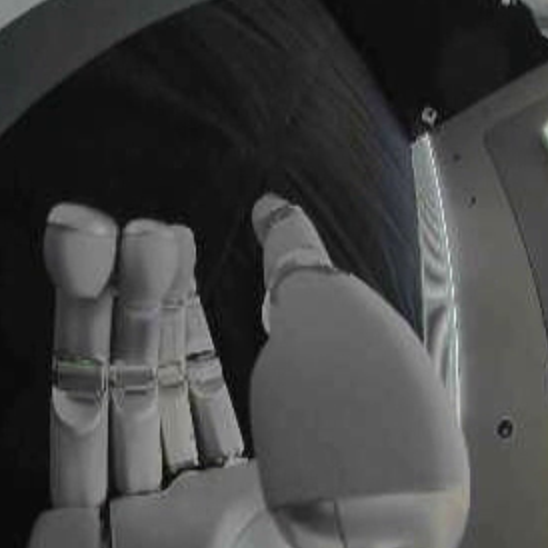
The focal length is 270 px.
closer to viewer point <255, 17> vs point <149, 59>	Point <149, 59>
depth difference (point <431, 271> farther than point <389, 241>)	11 inches
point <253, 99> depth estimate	39 inches
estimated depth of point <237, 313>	29 inches
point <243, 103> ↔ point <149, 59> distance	14 inches
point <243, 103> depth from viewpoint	37 inches
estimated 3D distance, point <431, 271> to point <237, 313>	67 inches
